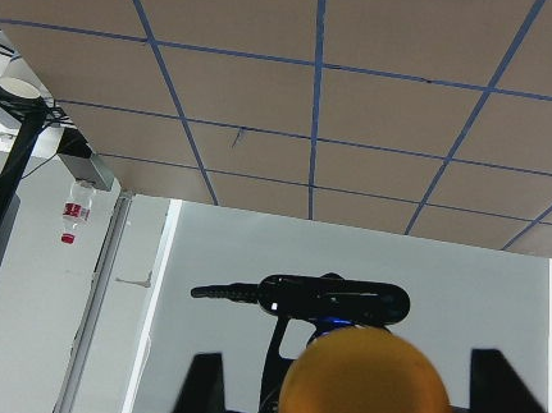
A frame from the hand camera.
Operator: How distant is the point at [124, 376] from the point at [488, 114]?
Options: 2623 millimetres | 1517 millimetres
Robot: 1517 millimetres
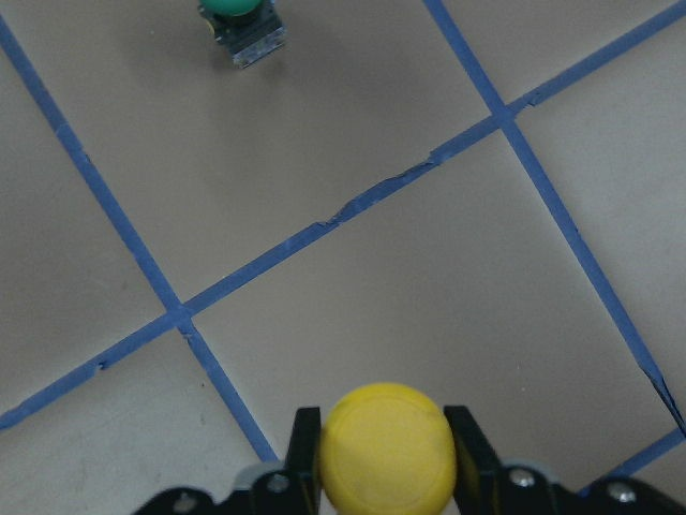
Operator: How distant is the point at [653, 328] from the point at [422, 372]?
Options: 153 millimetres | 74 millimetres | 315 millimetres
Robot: 153 millimetres
